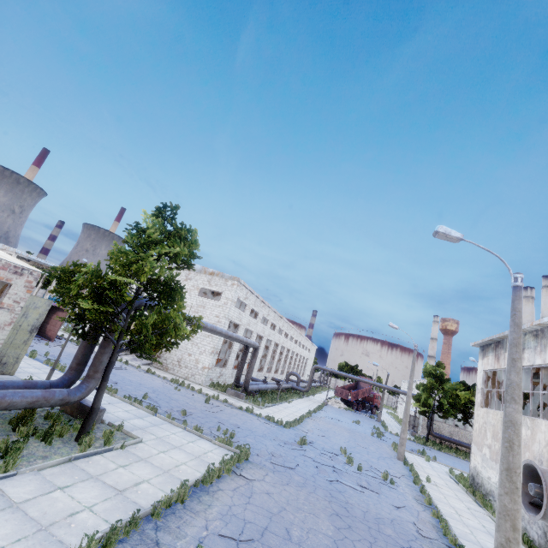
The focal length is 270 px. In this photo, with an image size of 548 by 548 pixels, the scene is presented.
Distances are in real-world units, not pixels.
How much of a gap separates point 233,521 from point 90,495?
3816 millimetres

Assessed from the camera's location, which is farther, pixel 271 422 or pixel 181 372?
pixel 181 372

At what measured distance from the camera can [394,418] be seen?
55625 mm

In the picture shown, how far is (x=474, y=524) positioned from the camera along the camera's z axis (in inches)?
505

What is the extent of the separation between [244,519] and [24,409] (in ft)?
27.4

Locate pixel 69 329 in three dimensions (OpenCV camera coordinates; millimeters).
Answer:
(-27018, 7307, 36250)

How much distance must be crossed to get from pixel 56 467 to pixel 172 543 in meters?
4.09

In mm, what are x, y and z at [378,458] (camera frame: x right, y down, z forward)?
(7404, 13132, 19500)

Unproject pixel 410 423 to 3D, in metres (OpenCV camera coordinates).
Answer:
(20.61, 22.55, 41.34)

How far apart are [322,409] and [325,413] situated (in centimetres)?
222

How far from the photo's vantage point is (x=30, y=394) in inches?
346

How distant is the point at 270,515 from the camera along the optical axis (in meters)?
8.46

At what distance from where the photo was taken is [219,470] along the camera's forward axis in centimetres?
1017

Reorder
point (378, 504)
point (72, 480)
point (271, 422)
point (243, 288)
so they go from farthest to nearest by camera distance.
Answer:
1. point (243, 288)
2. point (271, 422)
3. point (378, 504)
4. point (72, 480)

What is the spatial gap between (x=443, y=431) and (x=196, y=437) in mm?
39776

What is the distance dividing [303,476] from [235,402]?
12.3 meters

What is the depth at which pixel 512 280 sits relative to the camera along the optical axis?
8.39 metres

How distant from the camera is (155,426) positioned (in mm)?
12742

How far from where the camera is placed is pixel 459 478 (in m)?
20.3

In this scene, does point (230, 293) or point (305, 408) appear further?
point (305, 408)

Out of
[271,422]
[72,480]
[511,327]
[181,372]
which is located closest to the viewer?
[72,480]

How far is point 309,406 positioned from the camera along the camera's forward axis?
35.4 meters

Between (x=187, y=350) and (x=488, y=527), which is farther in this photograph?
(x=187, y=350)
